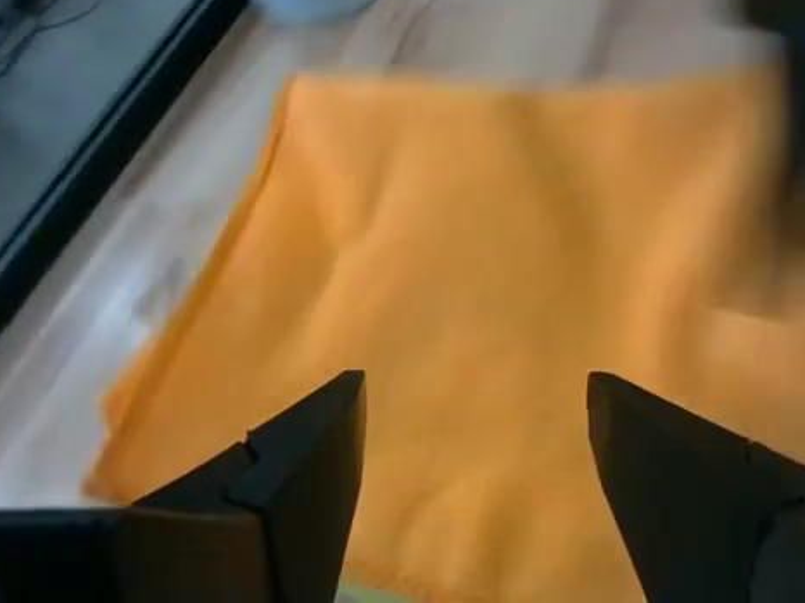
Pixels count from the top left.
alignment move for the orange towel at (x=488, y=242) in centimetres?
right: 1.3 centimetres and up: 0.1 centimetres
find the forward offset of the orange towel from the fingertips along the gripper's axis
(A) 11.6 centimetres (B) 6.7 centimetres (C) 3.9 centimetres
(A)
